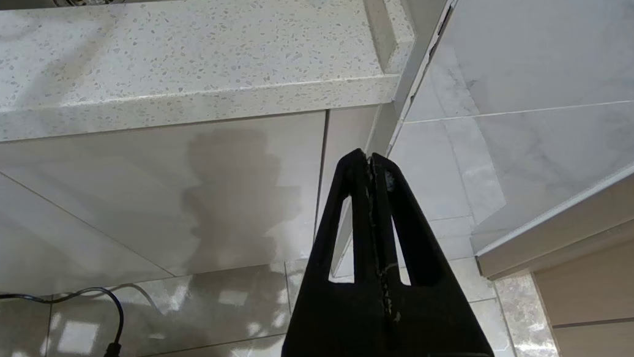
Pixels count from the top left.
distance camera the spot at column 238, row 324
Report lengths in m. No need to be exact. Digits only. 0.99
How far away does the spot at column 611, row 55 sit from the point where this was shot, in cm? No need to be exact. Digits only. 31
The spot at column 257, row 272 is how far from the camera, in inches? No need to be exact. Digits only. 41
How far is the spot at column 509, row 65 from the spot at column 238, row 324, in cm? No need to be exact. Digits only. 89
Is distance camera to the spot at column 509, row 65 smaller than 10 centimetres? no
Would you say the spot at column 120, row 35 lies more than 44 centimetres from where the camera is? no
